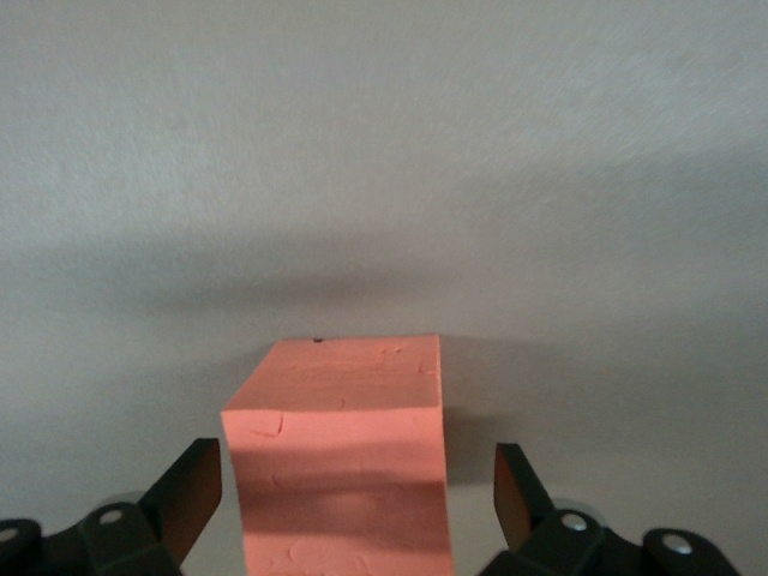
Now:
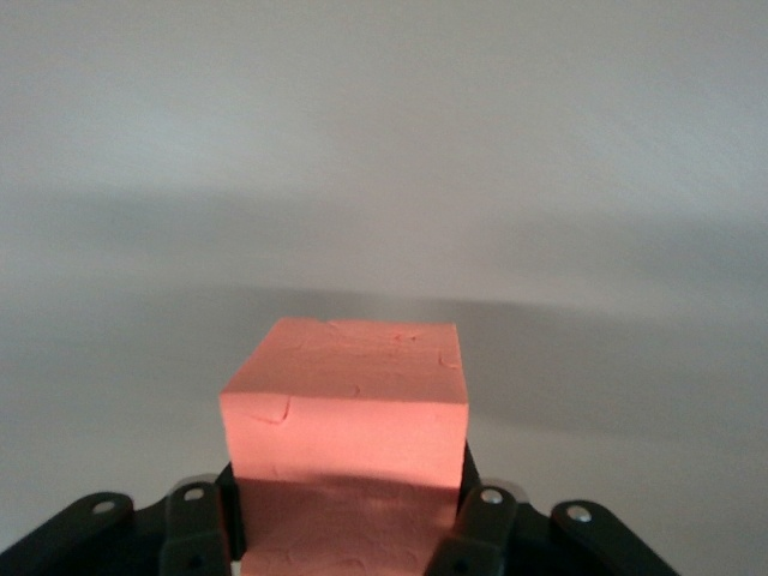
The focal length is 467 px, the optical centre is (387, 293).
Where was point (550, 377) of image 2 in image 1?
[231, 207]
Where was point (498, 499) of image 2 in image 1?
on the gripper
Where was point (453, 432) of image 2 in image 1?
moved
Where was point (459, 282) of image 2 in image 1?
[64, 92]
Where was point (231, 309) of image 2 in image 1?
out of view
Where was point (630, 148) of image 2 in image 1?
out of view
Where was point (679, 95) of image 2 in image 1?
out of view
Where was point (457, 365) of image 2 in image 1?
moved
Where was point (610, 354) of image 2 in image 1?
[301, 151]
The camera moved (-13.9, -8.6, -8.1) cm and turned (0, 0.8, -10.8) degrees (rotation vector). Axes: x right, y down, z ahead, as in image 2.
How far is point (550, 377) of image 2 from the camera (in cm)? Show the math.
Same point in image 1: (231, 207)
Lens distortion: small
Corrected for the turn = (231, 207) rotated by (0, -0.8, 10.8) degrees = (243, 178)
Disparity in x = 243 - 550 = -307 px
Pixels from centre = 243 - 387 = -144 px
Depth = (focal length × move right - pixels from centre × move ahead) / disparity = (467 × (-13.9) - (-144) × (-8.1)) / (-307) = (-6491.3 - 1166.4) / (-307) = -7657.7 / (-307) = 24.9 cm
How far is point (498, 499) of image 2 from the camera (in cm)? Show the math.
Same point in image 1: it moves with the camera, so can't triangulate
Estimated depth ≈ 11.3 cm
